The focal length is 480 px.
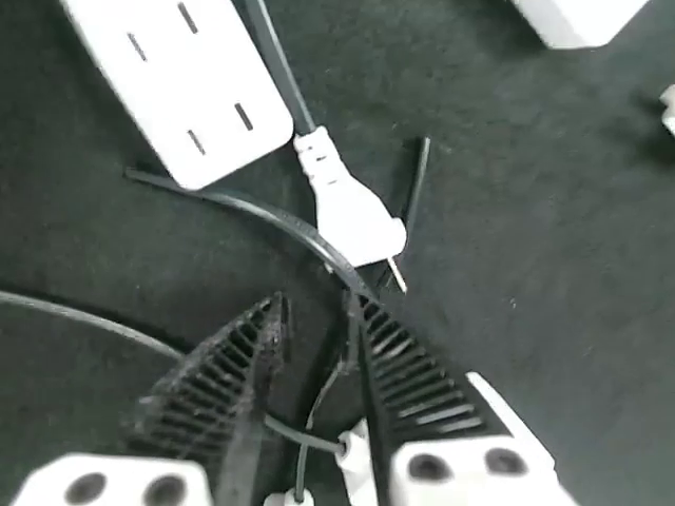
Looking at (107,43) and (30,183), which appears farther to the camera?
(30,183)

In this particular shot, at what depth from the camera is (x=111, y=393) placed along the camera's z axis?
0.504 ft

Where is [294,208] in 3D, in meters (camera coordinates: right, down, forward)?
(-0.011, -0.011, 0.142)

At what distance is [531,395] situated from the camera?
0.194m

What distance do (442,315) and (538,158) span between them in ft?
0.200

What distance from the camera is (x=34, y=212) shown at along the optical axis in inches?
5.02

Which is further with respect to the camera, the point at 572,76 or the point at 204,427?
the point at 572,76

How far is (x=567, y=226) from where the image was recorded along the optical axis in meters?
0.166

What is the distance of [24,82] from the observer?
0.380 feet

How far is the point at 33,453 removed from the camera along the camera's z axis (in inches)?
6.15

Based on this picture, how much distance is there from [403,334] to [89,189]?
90 millimetres

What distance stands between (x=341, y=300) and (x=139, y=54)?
0.092 metres

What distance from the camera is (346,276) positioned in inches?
5.50

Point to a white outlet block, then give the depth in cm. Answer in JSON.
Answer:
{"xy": [179, 73], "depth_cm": 10.4}

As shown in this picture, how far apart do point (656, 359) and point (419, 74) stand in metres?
0.162

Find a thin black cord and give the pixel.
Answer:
[285, 227]

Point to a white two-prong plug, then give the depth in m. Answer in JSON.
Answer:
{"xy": [352, 215], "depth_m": 0.139}

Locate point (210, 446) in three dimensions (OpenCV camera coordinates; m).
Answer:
(-0.021, 0.035, 0.083)

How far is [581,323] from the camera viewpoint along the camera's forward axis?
18.4 centimetres

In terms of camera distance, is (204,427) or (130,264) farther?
(130,264)
